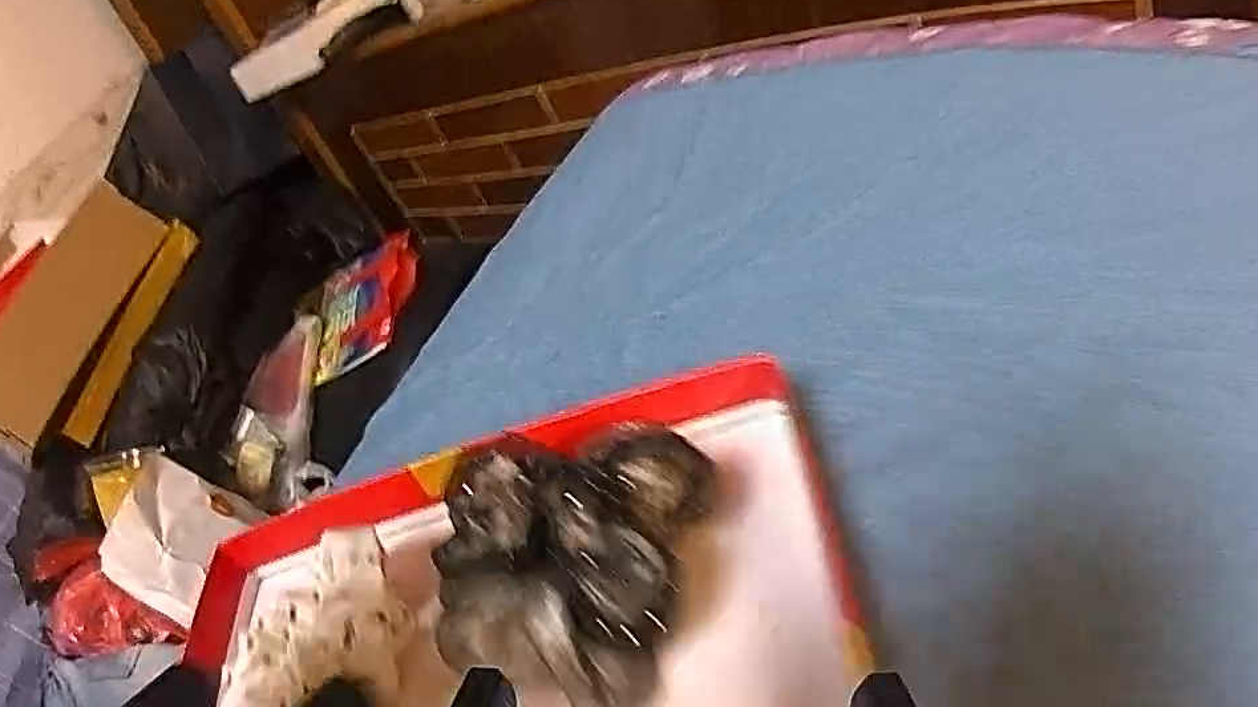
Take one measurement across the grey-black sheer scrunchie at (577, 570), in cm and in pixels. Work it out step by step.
Actual size ≈ 8.0 cm
Edge pixels: (452, 526), (684, 595)
Size in the image = √((684 − 452)² + (595 − 526)²) = 242 px
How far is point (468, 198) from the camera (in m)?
1.006
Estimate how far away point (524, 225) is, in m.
0.497
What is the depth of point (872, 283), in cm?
34.0
